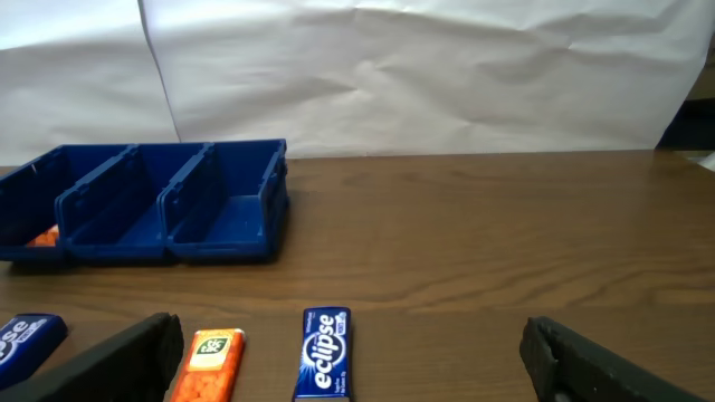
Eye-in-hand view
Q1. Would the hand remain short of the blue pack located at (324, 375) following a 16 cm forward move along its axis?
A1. no

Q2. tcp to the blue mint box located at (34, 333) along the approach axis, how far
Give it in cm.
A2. 12

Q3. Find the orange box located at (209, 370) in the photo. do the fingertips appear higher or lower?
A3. higher

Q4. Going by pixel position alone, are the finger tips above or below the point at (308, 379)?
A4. above

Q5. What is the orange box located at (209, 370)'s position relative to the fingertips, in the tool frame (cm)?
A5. left 11; down 15; forward 10

